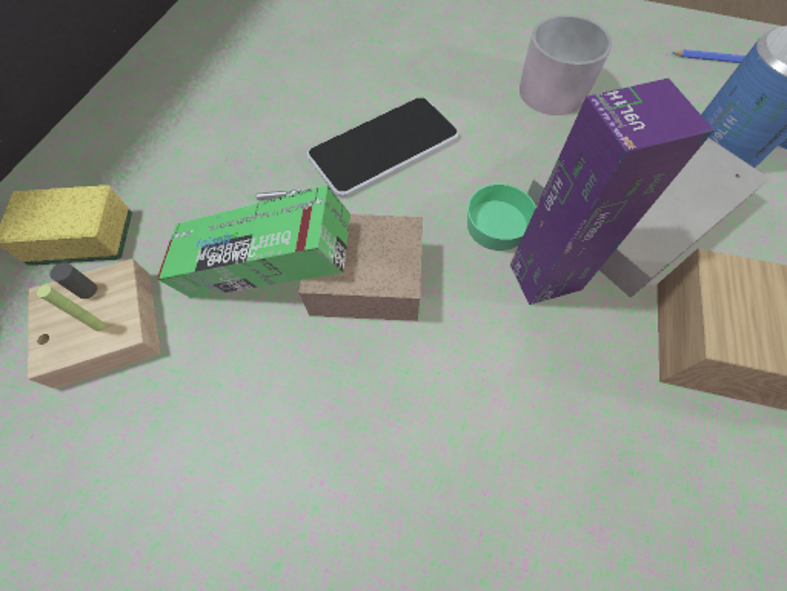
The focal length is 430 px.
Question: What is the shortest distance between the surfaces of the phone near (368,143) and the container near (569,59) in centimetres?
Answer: About 9 centimetres

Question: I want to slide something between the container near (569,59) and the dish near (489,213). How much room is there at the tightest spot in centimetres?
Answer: About 13 centimetres

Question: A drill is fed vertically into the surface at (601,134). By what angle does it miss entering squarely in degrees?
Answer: About 89 degrees

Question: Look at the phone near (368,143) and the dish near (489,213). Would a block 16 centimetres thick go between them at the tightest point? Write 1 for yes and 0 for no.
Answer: 0

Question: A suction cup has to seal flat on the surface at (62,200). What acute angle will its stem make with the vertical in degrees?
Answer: About 0 degrees

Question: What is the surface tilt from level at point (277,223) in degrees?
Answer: About 22 degrees

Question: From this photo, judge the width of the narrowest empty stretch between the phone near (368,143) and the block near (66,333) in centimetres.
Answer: About 19 centimetres

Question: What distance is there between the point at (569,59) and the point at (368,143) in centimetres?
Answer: About 26 centimetres

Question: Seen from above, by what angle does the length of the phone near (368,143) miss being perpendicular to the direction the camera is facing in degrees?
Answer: About 34 degrees

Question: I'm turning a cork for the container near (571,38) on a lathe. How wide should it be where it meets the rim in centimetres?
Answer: About 7 centimetres

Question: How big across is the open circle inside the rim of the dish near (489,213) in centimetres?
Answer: About 6 centimetres

